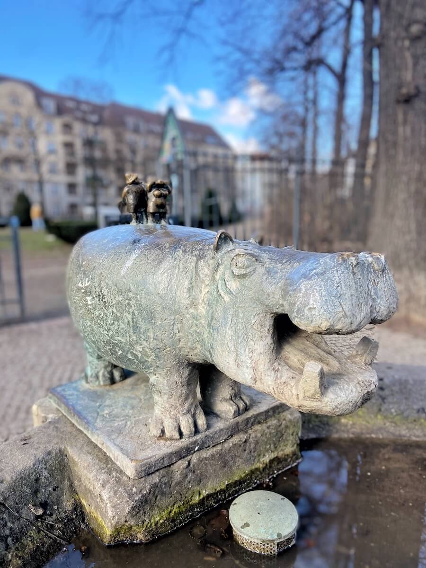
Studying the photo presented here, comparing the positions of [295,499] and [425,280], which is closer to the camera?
[295,499]

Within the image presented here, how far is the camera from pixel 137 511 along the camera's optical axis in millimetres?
1678

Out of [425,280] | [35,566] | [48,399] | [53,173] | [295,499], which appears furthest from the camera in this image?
[53,173]

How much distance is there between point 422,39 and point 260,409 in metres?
5.89

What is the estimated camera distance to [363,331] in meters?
1.62

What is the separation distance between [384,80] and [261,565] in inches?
261

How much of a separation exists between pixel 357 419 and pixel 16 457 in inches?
77.8

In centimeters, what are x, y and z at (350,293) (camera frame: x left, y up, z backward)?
(-39, -3, -114)

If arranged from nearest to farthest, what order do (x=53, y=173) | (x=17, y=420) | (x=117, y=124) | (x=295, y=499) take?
1. (x=295, y=499)
2. (x=17, y=420)
3. (x=117, y=124)
4. (x=53, y=173)

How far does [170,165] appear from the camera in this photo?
277 inches

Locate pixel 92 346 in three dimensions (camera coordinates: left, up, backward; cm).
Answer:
(61, -32, -206)

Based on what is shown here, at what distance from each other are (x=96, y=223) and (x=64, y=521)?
1768 centimetres

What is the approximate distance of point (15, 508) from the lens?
169 cm

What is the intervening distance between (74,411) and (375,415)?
1837mm

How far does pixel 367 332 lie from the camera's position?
1619 millimetres

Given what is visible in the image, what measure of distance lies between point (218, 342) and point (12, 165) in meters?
38.5

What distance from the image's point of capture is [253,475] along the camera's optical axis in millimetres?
2082

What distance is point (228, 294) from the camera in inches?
56.2

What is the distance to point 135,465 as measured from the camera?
1634 millimetres

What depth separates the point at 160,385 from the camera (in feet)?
5.76

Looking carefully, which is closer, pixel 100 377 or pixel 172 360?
pixel 172 360

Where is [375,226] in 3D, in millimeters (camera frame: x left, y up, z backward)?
(-2609, 915, -6508)

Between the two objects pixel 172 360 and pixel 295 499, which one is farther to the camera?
pixel 295 499
